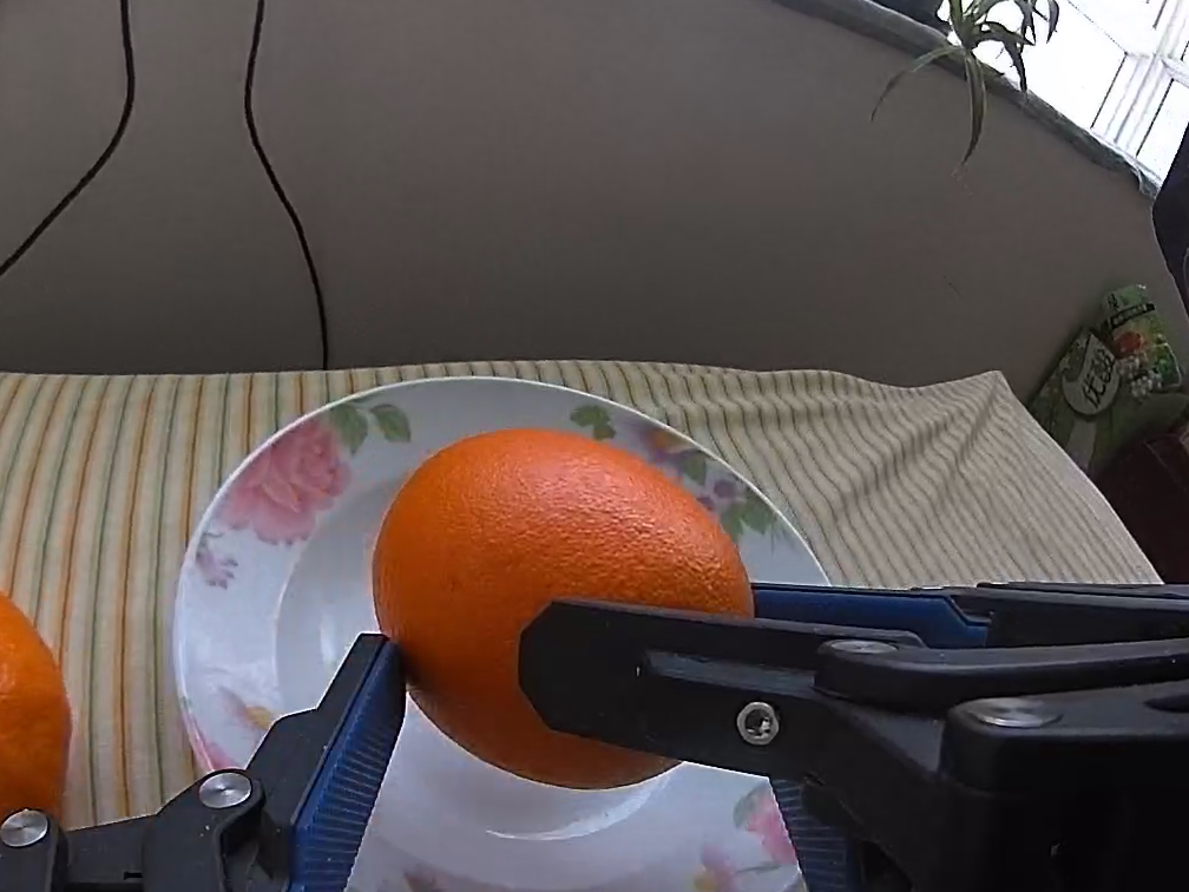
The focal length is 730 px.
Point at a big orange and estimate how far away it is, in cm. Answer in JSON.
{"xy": [507, 523], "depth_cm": 11.1}
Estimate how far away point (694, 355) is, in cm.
53.1
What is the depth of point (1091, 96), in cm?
133.9
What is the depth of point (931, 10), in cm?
40.4
